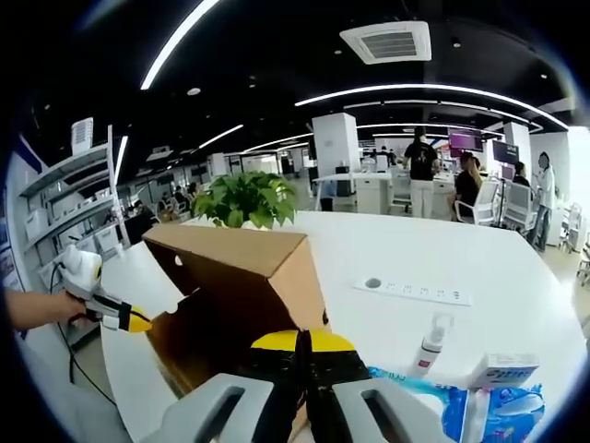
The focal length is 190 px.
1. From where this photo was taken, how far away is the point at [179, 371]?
22.7 centimetres, roughly.
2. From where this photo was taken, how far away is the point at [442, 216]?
232.9 centimetres, roughly.
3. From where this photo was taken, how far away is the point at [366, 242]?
67.4 centimetres, roughly.
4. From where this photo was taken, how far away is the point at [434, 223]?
75.9 centimetres, roughly.
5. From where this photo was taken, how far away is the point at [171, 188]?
510.2 centimetres, roughly.
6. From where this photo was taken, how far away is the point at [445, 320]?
16.3 centimetres, roughly.
